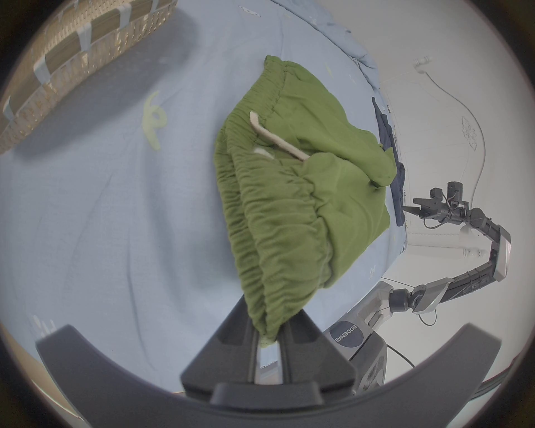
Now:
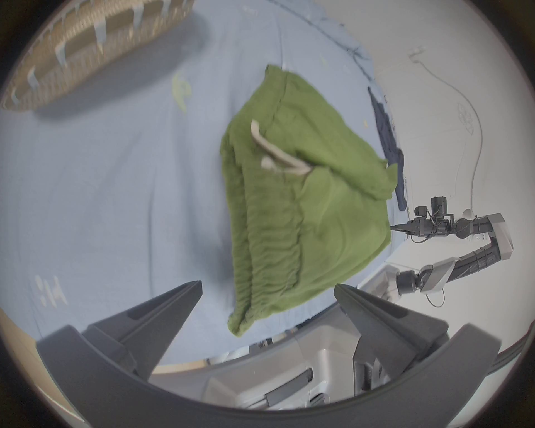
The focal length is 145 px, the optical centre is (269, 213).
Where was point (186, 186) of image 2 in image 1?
[164, 245]
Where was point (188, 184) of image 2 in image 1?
[166, 242]
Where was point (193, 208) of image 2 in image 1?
[174, 267]
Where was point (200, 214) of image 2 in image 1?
[182, 274]
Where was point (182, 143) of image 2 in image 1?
[155, 194]
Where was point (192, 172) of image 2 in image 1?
[170, 228]
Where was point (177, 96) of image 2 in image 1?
[148, 128]
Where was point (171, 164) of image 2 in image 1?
[145, 220]
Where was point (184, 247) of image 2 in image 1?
[168, 305]
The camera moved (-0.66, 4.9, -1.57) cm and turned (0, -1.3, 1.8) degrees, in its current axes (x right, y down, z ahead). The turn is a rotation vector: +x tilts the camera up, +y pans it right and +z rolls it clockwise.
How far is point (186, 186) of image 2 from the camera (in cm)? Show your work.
In image 1: (164, 245)
Lens distortion: too large to triangulate
Estimated depth ≈ 11.0 cm
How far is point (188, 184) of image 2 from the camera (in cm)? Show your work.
In image 1: (166, 242)
Lens distortion: too large to triangulate
Estimated depth ≈ 11.1 cm
